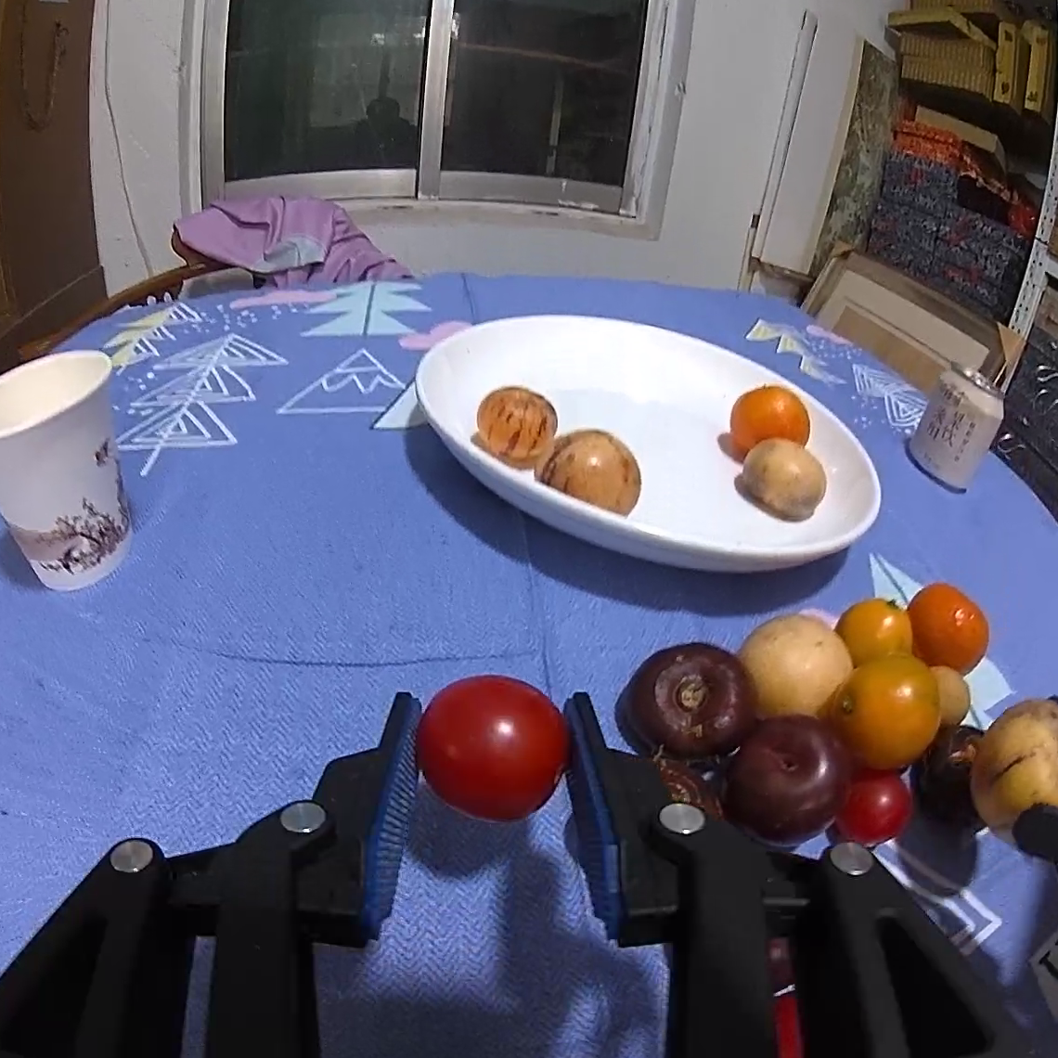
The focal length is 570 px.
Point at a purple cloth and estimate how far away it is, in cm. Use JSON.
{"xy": [294, 241], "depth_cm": 85.7}
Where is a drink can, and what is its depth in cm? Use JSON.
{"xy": [960, 421], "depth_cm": 31.0}
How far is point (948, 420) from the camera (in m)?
0.32
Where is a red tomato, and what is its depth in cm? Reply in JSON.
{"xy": [490, 736], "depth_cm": 10.3}
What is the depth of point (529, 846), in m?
0.15
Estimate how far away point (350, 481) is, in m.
0.27
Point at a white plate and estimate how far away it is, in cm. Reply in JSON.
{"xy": [645, 384], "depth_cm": 35.9}
